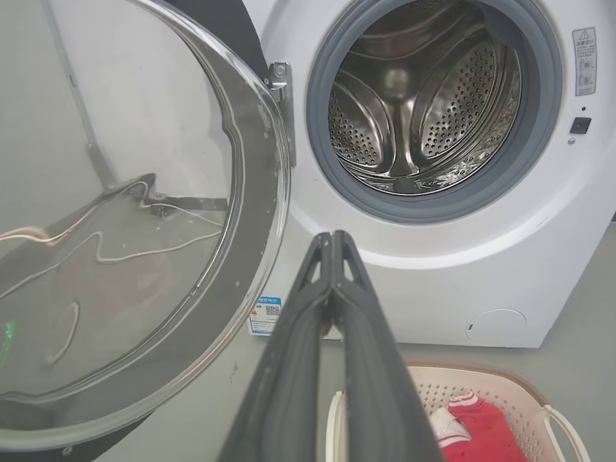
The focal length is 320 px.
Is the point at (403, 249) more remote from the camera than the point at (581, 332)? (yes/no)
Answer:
no
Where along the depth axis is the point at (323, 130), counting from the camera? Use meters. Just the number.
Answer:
0.445
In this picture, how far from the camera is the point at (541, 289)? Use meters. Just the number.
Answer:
0.524
